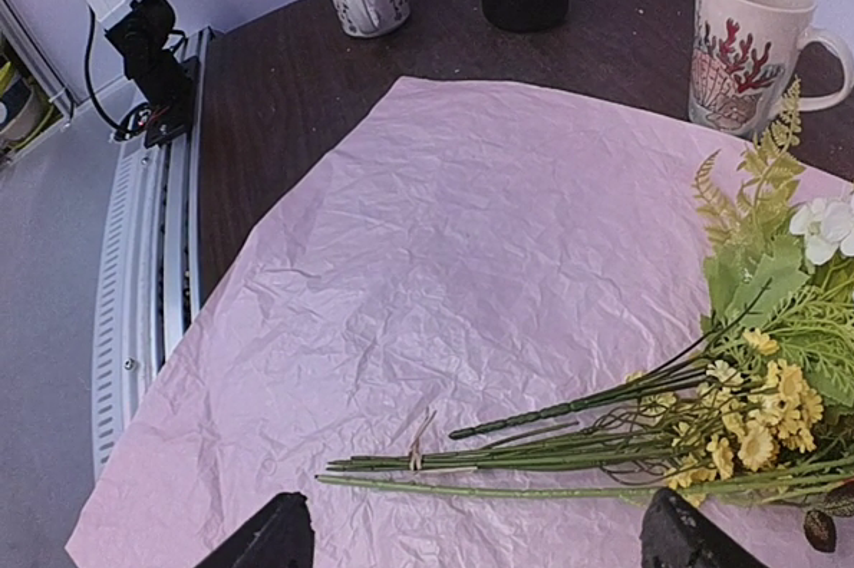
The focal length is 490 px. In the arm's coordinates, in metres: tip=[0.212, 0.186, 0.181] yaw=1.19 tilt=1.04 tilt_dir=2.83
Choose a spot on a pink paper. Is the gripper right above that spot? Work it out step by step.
Pink paper: at (490, 256)
Spot straight below the gripper: (511, 545)
Offset right in the picture: about -0.006 m
Offset up in the picture: about 0.186 m
Picture right, in the arm's axes = (cos(yaw), sin(yaw)) = (cos(1.19), sin(1.19)) = (0.372, 0.928)
Picture up, in the arm's axes = (-sin(yaw), cos(yaw)) = (-0.928, 0.372)
Move = offset right * picture right + offset up * picture up = -0.006 * (0.372, 0.928) + 0.186 * (-0.928, 0.372) = (-0.175, 0.064) m
Target = tip + move = (0.212, 0.186) + (-0.175, 0.064) = (0.037, 0.250) m
Length of the move = sqrt((-0.175)^2 + 0.064^2) = 0.186 m
Lined up (within 0.02 m)? 0.186 >= 0.02, so no
